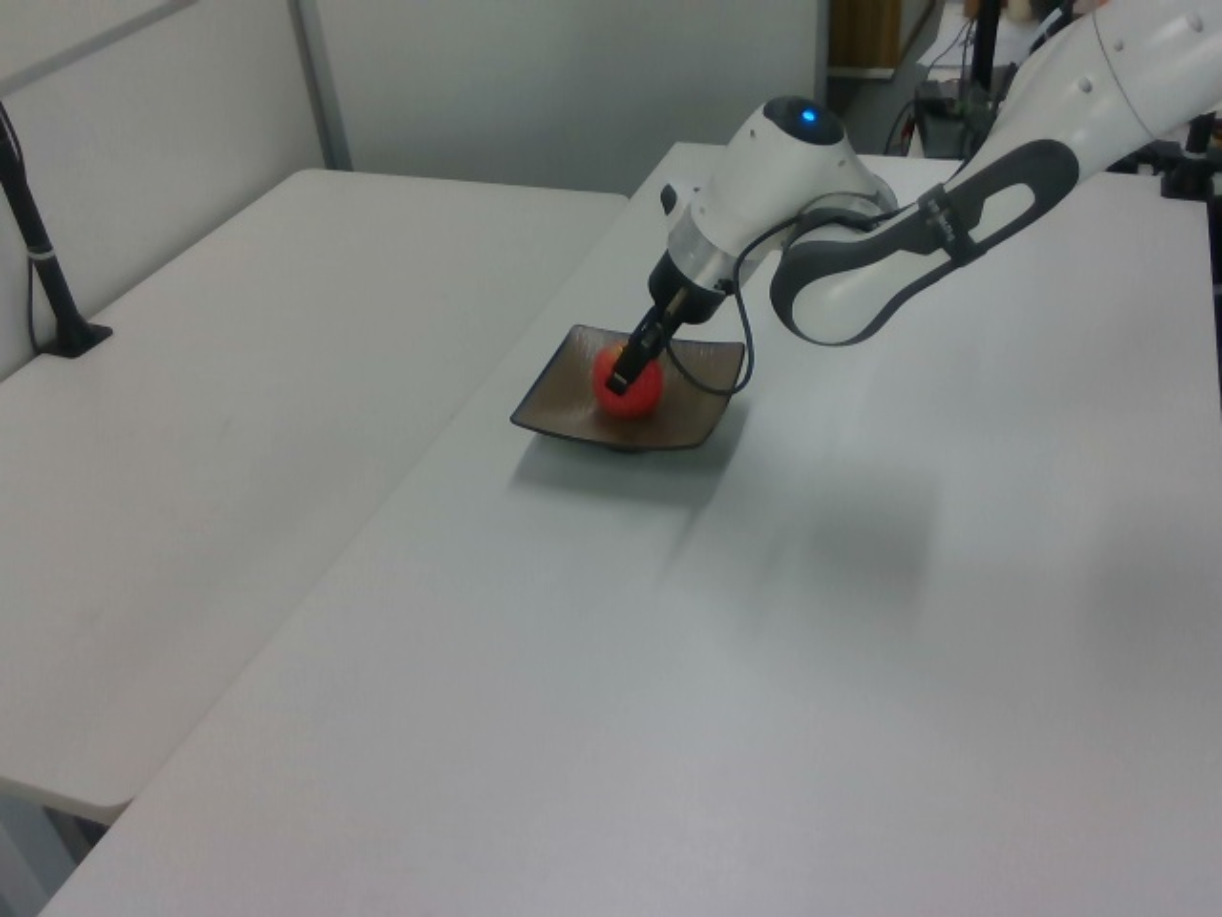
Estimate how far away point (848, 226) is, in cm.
97.9
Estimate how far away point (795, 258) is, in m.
0.976
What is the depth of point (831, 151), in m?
0.977
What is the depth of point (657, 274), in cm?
112.1
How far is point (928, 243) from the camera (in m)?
0.922
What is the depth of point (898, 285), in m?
0.949
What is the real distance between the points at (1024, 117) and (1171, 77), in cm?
10.2
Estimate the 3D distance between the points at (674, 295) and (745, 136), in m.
0.175
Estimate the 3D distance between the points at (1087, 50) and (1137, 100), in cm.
5.2
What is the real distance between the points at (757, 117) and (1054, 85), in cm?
23.8
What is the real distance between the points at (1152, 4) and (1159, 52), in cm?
3.7
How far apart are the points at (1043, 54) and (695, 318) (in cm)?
38.3
